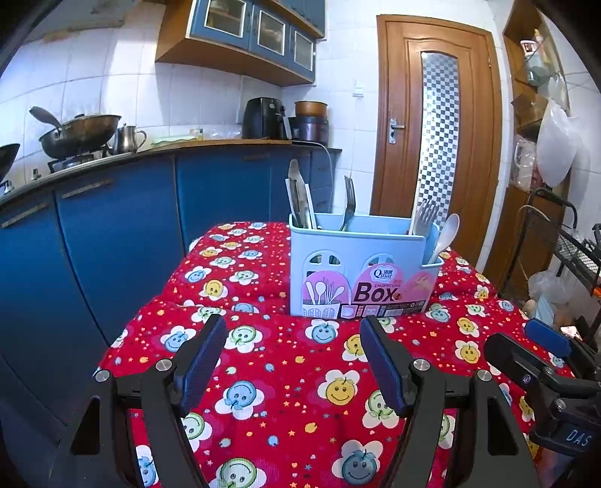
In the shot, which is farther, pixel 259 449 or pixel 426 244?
pixel 426 244

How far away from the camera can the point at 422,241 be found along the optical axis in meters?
0.22

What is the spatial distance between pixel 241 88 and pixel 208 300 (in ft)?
4.93

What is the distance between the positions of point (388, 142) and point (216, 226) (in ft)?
4.34

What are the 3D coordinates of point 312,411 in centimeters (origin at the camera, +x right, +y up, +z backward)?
(1.4, -12.5, -15.7)

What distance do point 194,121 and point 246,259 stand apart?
111.3cm

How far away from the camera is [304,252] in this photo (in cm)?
23.3

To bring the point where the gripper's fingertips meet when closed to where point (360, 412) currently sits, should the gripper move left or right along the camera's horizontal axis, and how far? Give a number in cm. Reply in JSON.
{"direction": "right", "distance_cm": 5.3}

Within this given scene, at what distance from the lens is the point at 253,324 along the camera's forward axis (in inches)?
9.76

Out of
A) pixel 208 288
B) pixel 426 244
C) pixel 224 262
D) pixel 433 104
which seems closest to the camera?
pixel 426 244

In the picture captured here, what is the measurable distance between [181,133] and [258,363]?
1246 millimetres

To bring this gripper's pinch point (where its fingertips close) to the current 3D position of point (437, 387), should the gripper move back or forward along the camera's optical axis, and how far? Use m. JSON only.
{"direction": "back", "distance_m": 0.072}

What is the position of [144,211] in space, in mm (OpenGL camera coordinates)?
(-430, 129, -552)

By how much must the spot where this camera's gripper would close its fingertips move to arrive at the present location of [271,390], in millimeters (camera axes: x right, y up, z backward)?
(-20, -80, -45)

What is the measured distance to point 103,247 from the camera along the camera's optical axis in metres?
0.46

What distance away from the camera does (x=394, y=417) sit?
14.4cm

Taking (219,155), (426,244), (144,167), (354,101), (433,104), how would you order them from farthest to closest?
(354,101), (433,104), (219,155), (144,167), (426,244)

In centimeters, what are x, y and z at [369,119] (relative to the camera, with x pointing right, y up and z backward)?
(50.2, 93.7, -132.7)

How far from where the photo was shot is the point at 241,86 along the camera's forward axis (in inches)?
47.10

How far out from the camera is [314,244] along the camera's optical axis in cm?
22.8

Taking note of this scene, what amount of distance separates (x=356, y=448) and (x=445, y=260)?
41.0 centimetres

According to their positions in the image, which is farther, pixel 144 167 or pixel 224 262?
pixel 144 167

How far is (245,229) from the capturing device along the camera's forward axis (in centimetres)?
51.5

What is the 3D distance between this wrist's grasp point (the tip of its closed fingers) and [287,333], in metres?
0.12

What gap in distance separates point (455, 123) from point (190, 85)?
1598mm

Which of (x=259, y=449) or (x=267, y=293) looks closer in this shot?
(x=259, y=449)

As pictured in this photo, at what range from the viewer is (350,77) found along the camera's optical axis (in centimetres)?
124.2
